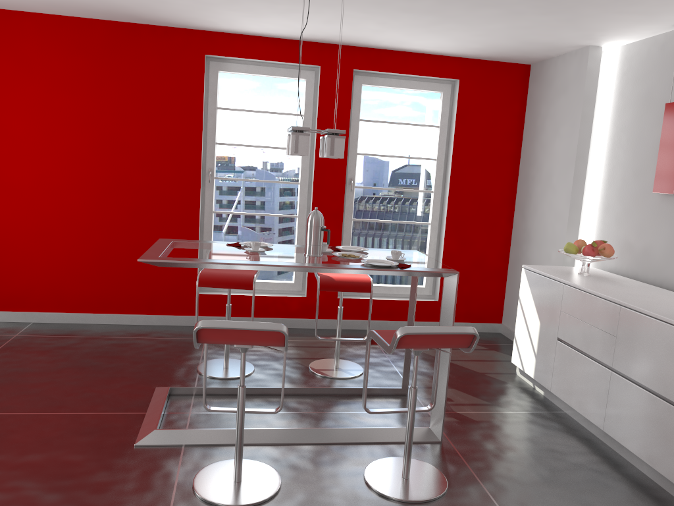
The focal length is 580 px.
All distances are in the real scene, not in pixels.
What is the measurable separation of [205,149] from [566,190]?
3134 mm

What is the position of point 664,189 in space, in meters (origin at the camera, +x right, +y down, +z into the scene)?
(2.19, -0.43, 3.91)

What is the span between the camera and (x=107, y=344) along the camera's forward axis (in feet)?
15.3

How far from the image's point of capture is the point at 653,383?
10.0 ft

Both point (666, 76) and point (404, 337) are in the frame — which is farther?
point (666, 76)

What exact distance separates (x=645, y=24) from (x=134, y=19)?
383 cm

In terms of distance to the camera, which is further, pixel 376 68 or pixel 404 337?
pixel 376 68

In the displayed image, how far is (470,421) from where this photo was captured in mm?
3674

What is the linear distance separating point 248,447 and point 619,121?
3.62 meters

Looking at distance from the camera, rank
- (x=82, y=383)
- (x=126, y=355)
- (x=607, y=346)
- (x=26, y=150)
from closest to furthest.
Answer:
(x=607, y=346) < (x=82, y=383) < (x=126, y=355) < (x=26, y=150)

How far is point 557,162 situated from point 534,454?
8.69 ft

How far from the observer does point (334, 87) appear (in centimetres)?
523

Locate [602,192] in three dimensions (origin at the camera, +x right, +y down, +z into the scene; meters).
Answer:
(2.12, -0.48, 4.67)

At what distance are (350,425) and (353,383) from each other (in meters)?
0.70

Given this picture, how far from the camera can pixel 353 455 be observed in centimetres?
314

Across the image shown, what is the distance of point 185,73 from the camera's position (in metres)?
5.01

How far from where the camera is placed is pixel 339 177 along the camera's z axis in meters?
5.37

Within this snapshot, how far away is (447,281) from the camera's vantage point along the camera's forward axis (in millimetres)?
3281

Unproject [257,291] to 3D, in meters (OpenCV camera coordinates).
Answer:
(-0.76, 0.37, 5.54)

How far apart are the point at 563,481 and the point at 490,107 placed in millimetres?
3567

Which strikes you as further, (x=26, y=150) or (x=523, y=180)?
(x=523, y=180)

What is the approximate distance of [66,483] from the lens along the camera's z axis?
2.69 meters

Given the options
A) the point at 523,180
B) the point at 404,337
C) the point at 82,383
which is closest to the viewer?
the point at 404,337
